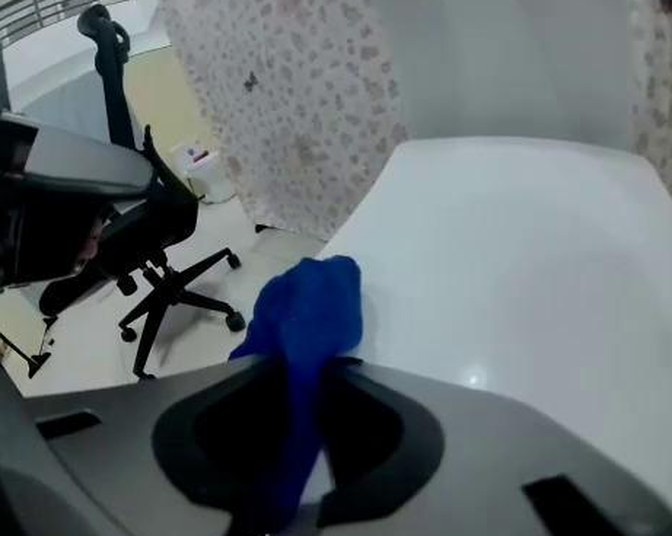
The photo places pixel (104,191) at a depth of 8.2 centimeters.
Along the camera's viewing axis, pixel (280,211) is 103.9 centimeters out.
Pixel (165,136) lies at a distance from pixel (126,334) of about 189.2 centimeters.
